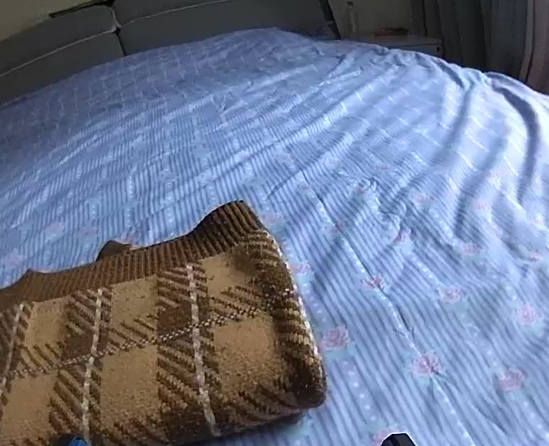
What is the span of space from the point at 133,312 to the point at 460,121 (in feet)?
1.80

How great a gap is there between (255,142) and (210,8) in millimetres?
1415

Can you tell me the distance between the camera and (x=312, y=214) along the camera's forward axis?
450 mm

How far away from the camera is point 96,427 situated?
9.11 inches

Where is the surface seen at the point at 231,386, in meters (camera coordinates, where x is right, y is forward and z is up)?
(-0.025, 0.244, -0.096)

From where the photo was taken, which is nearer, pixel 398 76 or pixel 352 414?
pixel 352 414

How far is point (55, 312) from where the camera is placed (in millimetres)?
335

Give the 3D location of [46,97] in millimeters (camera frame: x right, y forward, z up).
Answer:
(-823, 1431, 508)

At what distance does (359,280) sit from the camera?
1.167 ft

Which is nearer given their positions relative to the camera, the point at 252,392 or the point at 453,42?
the point at 252,392

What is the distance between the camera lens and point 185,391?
0.24 metres

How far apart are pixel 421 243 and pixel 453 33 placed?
195.8cm

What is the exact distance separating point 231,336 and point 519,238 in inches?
11.34

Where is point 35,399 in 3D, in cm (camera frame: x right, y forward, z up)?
(-16.8, 25.4, -11.8)

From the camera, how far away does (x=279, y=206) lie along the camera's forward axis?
46.7 centimetres

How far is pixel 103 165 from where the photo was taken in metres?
0.69

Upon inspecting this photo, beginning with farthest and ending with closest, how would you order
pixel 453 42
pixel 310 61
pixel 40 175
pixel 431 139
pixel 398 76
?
pixel 453 42, pixel 310 61, pixel 398 76, pixel 40 175, pixel 431 139

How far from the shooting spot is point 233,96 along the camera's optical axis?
36.15 inches

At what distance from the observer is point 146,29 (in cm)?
172.3

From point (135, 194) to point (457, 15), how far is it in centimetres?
191.2

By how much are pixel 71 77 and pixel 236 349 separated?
1.67 metres

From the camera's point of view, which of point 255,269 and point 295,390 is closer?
point 295,390

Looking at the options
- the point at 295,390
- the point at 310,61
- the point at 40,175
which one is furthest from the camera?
the point at 310,61
